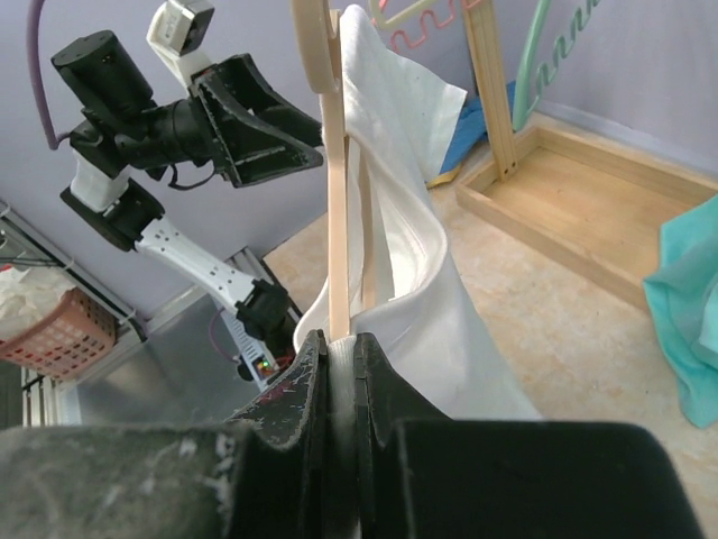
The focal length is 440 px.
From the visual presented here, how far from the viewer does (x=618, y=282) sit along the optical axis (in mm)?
653

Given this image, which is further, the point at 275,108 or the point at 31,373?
the point at 31,373

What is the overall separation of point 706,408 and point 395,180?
0.58 metres

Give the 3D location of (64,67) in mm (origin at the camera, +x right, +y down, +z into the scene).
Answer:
(-248, -173, 366)

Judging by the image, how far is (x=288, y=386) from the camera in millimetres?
100

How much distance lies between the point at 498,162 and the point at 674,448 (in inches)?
21.93

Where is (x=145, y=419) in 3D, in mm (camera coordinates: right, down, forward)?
(-403, 275, 822)

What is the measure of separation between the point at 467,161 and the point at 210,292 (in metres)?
0.61

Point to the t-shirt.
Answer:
[415, 281]

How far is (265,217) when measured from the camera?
102.6 centimetres

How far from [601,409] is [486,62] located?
0.55 m

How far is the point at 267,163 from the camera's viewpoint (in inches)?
15.88

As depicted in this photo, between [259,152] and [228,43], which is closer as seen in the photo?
[259,152]

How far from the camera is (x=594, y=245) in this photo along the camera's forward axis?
2.428ft

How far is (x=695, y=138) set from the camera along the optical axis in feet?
2.57

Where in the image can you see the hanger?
[334, 225]

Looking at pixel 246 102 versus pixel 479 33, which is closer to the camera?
pixel 246 102

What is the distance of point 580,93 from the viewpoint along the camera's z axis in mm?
941

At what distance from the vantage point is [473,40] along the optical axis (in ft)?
2.20
